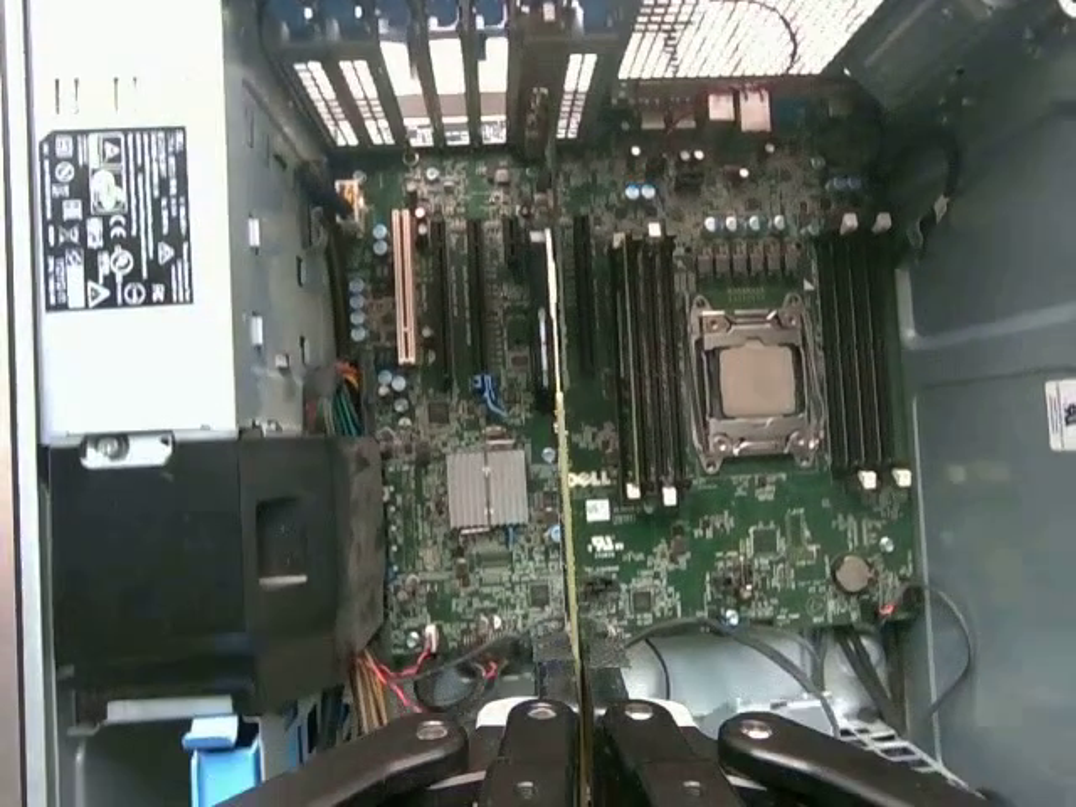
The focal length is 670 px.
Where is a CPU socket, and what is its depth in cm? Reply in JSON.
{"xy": [752, 379], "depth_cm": 38.2}
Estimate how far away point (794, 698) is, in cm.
39.0
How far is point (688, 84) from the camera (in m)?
0.361
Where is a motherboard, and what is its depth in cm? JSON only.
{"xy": [685, 281], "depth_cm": 39.0}
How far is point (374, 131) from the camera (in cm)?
35.8
